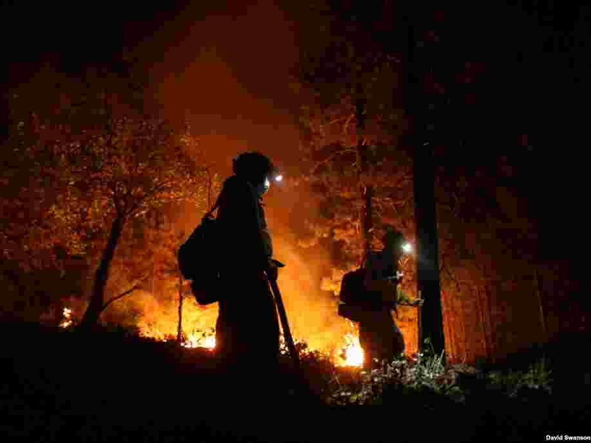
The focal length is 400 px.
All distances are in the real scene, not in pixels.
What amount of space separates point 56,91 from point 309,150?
1116 cm

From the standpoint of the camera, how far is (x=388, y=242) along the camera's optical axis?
18.2ft

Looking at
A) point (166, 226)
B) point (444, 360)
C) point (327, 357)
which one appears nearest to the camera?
point (444, 360)

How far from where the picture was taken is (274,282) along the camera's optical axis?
3.29m

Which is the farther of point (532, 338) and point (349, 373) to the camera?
point (532, 338)

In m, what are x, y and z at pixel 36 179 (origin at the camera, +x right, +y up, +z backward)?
(-10.10, 1.65, -15.60)

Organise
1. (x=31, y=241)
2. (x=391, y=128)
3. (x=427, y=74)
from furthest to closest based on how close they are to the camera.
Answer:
1. (x=31, y=241)
2. (x=391, y=128)
3. (x=427, y=74)

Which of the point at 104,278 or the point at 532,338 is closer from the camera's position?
the point at 532,338

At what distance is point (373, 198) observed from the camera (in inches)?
577

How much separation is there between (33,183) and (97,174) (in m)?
2.36

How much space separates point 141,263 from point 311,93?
17.0 m

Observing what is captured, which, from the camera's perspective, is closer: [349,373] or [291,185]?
[349,373]

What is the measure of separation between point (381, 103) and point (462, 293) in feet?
23.2

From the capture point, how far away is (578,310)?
994 cm

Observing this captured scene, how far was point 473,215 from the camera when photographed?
14.0 m

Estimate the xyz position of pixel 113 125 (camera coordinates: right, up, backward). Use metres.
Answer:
(-8.00, 4.21, -17.59)

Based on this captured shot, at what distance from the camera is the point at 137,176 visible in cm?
1768

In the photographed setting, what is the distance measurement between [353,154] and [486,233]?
586 cm

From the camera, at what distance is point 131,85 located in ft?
61.9

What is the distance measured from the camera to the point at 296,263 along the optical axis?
2994 cm

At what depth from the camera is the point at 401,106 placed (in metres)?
13.2

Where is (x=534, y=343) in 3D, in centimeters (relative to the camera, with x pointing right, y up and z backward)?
(669, -341, -1140)

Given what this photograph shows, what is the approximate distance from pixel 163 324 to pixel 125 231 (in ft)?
24.1
